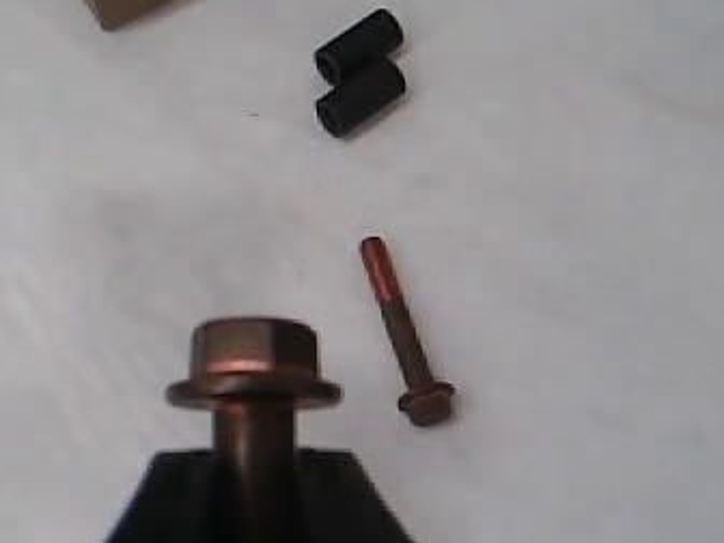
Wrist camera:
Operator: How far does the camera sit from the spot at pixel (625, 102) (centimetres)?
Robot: 44.0 cm
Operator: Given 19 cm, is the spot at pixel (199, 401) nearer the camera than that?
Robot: yes
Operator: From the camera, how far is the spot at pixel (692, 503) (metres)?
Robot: 0.372 m
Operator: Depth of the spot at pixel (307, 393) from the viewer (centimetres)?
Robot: 11.5 cm
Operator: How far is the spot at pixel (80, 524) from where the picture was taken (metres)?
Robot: 0.358 m
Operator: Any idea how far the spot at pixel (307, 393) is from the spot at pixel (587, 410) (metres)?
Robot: 0.285 m
